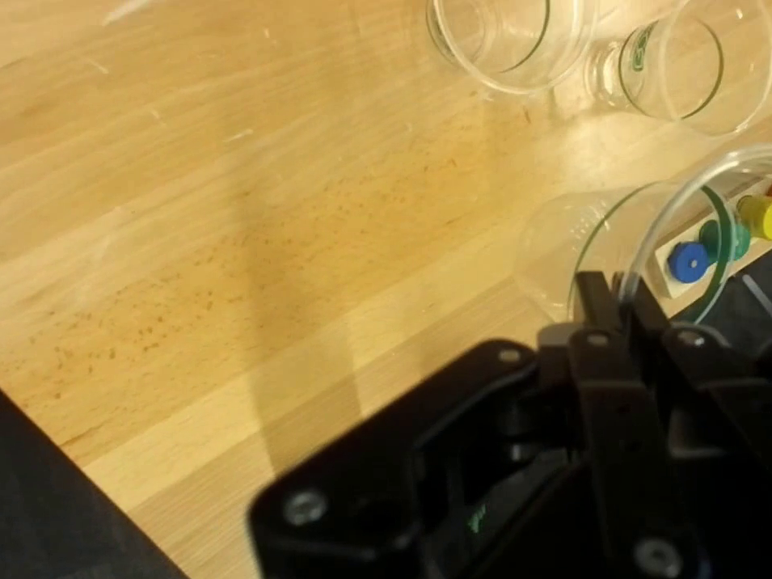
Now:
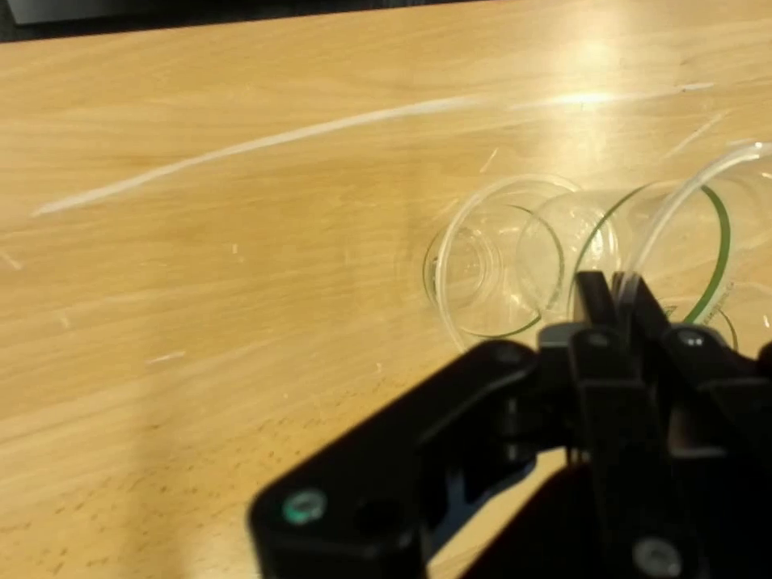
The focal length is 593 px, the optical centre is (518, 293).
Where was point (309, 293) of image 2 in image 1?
[337, 67]
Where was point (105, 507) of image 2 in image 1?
[229, 258]
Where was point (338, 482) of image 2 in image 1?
on the gripper
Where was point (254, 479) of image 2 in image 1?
[331, 228]
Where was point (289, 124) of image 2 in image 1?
out of view
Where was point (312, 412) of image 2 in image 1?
[364, 171]
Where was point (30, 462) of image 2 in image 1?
[165, 228]
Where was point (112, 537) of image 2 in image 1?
[241, 280]
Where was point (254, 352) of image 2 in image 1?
[305, 124]
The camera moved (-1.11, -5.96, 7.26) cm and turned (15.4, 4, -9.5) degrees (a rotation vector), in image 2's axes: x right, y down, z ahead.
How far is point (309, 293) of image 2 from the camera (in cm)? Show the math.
Match in image 1: (337, 67)
Lens distortion: small
With the camera's turn undone = (337, 67) rotated by (-15.4, -4, 9.5) degrees = (330, 205)
Shift in y = 205 - 293 = -88 px
Pixels from centre = 205 - 293 = -88 px
Depth = (focal length · move down - pixels from centre · move ahead) / shift = (593 · (-5.96) - (-88) · 7.26) / (-88) = (-3534.28 - (-638.88)) / (-88) = -2895.4 / (-88) = 32.9 cm
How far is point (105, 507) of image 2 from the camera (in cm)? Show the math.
Match in image 1: (229, 258)
Lens distortion: small
With the camera's turn undone = (229, 258) rotated by (-15.4, -4, 9.5) degrees = (170, 366)
Shift in y = 366 - 507 = -141 px
Pixels from centre = 366 - 293 = 73 px
Depth = (focal length · move down - pixels from centre · move ahead) / shift = (593 · (-5.96) - 73 · 7.26) / (-141) = (-3534.28 - 529.98) / (-141) = -4064.26 / (-141) = 28.8 cm
